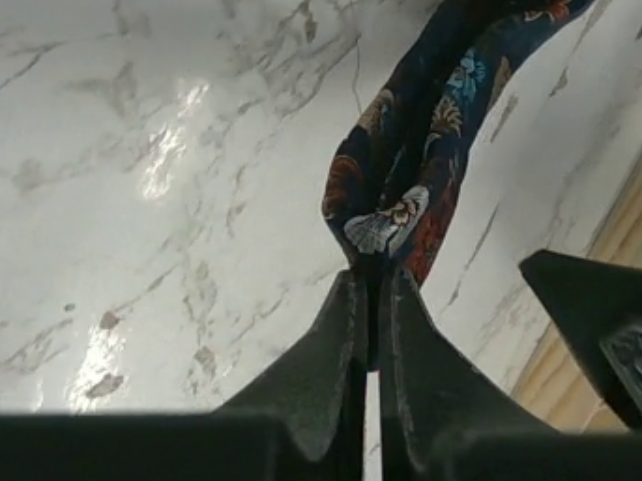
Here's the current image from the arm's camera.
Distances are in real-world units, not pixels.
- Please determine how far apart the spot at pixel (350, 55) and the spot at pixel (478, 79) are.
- approx. 4.0 centimetres
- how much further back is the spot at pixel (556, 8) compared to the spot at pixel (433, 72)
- approx. 3.1 centimetres
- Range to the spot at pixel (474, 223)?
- approx. 31.9 centimetres
